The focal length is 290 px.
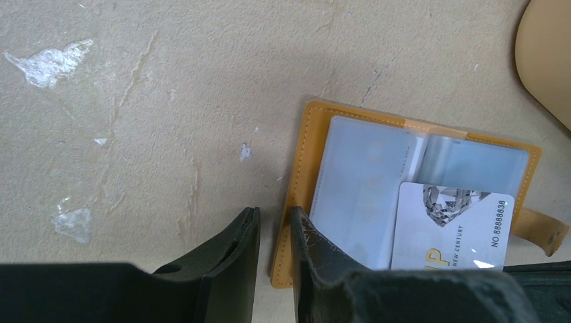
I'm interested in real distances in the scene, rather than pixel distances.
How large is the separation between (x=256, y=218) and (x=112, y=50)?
0.304ft

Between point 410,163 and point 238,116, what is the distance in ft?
0.313

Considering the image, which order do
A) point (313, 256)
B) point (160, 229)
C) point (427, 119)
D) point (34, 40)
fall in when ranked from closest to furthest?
1. point (313, 256)
2. point (34, 40)
3. point (160, 229)
4. point (427, 119)

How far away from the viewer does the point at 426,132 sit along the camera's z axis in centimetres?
16.0

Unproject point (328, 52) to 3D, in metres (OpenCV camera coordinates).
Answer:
(0.019, -0.055, 0.142)

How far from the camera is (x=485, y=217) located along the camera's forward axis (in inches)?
5.97

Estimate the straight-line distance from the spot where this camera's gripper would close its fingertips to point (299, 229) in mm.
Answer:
43

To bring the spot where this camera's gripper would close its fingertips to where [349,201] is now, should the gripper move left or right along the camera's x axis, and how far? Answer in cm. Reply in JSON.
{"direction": "right", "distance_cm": 4.0}

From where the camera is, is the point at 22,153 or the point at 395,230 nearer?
the point at 22,153

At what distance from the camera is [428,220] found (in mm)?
158

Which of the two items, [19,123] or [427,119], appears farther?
[427,119]

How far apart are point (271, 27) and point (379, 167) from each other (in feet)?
0.293

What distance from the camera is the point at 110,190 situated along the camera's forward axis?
0.435 feet

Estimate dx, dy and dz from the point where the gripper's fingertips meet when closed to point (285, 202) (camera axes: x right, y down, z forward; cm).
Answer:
(0.5, -0.4, 0.7)

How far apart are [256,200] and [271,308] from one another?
0.069m

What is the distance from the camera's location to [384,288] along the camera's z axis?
3.1 centimetres

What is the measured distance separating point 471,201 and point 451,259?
3.4cm

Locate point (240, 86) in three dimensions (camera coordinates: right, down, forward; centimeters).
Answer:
(-2.3, -3.6, 13.5)

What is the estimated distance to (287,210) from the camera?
155 mm

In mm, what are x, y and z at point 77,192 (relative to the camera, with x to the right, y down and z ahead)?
(-96, 13, 129)

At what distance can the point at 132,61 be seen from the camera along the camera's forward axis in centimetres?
12.2

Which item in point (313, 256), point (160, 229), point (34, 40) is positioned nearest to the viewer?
point (313, 256)

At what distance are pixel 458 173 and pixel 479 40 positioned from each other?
2.97 inches

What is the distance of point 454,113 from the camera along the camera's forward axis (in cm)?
16.7

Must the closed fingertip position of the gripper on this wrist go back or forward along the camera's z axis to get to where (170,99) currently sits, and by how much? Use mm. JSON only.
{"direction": "back", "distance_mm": 19}

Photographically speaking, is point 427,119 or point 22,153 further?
point 427,119

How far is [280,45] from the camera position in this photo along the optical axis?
0.135 m
